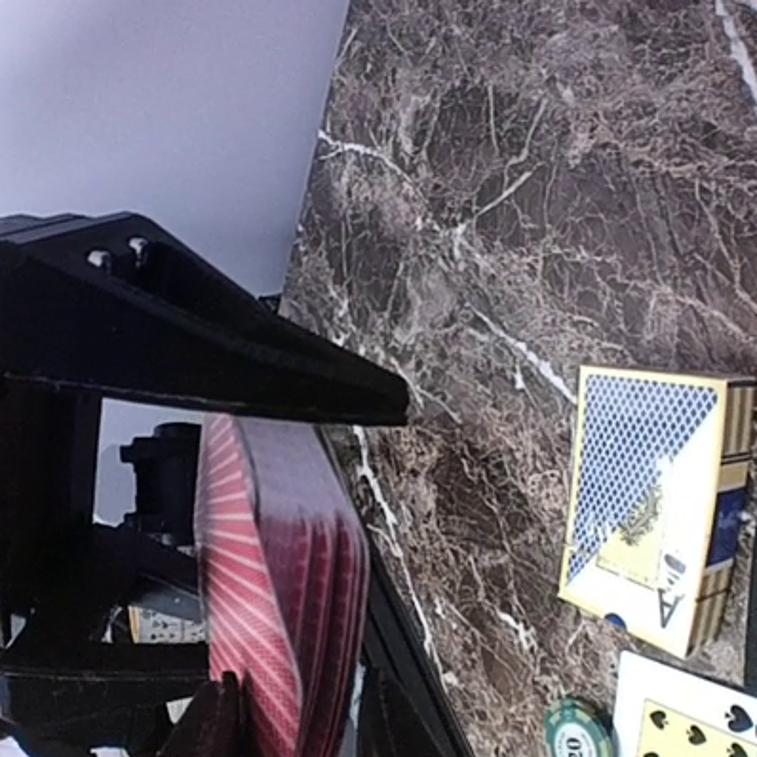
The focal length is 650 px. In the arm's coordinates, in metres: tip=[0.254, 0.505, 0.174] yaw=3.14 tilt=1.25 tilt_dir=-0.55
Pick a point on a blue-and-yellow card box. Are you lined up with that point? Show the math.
Blue-and-yellow card box: pixel (660, 440)
Where the gripper would land if it went straight down: (300, 706)
Error right in the image ≈ -0.043 m, ignoring height (the point only appears right of the landing spot because of the viewpoint)
Error up in the image ≈ 0.037 m
Image right, in the arm's axes = (cos(yaw), sin(yaw)) = (cos(3.14), sin(3.14)) = (-1.000, 0.002)
Image up, in the arm's axes = (-sin(yaw), cos(yaw)) = (-0.002, -1.000)
Move = error right × image right + error up × image up = -0.043 × (-1.000, 0.002) + 0.037 × (-0.002, -1.000) = (0.043, -0.037) m
Target = tip + move = (0.254, 0.505) + (0.043, -0.037) = (0.297, 0.468) m
Distance to move = √(0.043² + (-0.037)²) = 0.057 m
Lined up (within 0.02 m)? 0.057 ≥ 0.02, so no
